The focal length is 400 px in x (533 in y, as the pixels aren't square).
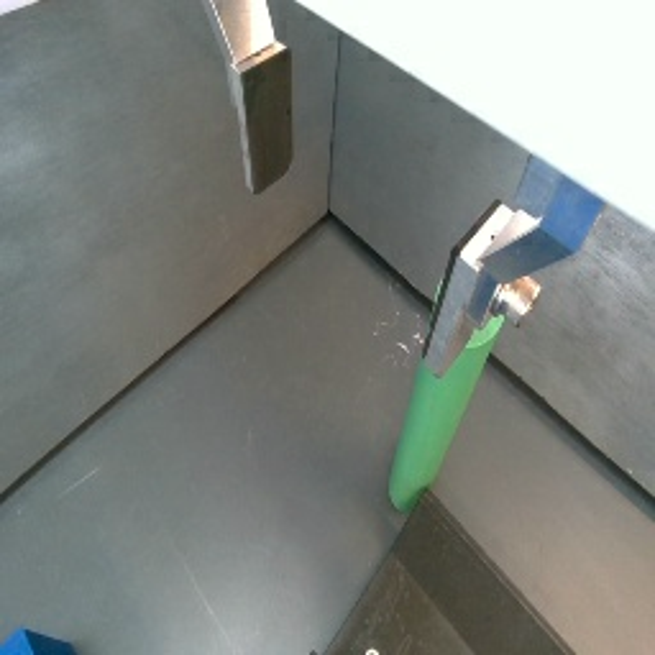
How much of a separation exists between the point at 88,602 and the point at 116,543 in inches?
1.14

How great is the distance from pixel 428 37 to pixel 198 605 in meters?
0.266

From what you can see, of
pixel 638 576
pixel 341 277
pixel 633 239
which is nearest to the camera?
pixel 638 576

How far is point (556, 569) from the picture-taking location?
263mm

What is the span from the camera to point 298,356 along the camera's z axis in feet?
1.116

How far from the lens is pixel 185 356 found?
340 mm

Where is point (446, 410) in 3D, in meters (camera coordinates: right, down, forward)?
(0.063, 0.030, 0.200)

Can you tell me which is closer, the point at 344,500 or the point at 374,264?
the point at 344,500

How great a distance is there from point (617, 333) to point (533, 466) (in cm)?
9.4

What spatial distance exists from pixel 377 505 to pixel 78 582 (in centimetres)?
20.2

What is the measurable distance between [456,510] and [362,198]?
23.0 centimetres

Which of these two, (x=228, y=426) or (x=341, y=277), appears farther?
(x=341, y=277)

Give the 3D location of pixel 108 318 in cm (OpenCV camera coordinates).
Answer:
(-16.5, -0.7, 31.1)

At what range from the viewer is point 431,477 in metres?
0.250

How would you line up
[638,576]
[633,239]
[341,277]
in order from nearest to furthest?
[638,576] < [633,239] < [341,277]

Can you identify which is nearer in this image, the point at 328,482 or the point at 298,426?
the point at 328,482

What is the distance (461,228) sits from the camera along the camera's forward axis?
34.3cm

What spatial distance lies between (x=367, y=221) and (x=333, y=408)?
0.150 metres

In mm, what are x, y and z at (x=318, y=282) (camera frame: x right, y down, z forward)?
(-1, -34, 379)

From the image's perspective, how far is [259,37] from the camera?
11.6 cm

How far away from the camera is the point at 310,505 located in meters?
0.282

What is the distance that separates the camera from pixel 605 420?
0.947 feet

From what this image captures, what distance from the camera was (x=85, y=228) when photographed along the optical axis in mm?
299
